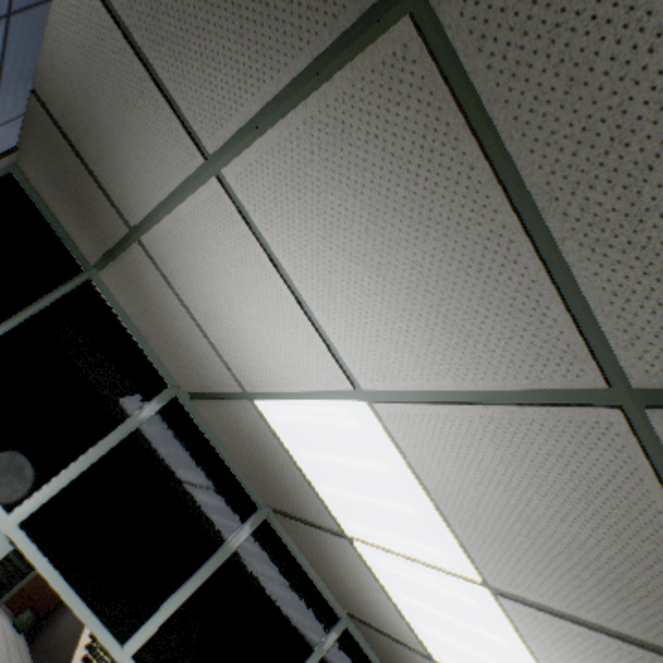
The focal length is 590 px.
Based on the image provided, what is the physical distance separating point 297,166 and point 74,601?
2.98m

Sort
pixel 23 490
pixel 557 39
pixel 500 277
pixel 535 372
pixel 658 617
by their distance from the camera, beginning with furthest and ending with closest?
1. pixel 23 490
2. pixel 658 617
3. pixel 535 372
4. pixel 500 277
5. pixel 557 39

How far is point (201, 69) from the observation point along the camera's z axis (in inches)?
67.4

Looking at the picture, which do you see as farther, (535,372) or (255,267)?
(255,267)

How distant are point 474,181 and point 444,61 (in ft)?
0.84

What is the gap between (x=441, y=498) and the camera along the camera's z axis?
2309mm

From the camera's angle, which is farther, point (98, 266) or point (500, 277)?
point (98, 266)

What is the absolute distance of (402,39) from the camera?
1.23 meters

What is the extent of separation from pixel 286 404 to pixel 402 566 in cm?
104

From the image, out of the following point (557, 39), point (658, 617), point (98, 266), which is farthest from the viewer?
point (98, 266)

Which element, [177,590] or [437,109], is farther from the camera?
[177,590]

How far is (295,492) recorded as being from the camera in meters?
3.48

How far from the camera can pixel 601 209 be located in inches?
46.3

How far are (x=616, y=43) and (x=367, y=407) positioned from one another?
60.4 inches

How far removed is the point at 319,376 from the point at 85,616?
2.27m

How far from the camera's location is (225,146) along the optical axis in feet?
6.19

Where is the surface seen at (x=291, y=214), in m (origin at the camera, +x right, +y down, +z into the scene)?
(-0.13, -0.37, 1.85)

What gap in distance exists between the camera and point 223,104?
174cm

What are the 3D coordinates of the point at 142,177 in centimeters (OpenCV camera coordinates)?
(-79, -64, 238)

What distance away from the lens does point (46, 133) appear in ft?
9.16

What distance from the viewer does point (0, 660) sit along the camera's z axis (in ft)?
34.3

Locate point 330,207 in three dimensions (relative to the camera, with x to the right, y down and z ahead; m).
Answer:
(-0.01, -0.36, 1.70)

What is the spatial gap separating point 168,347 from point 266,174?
6.37ft
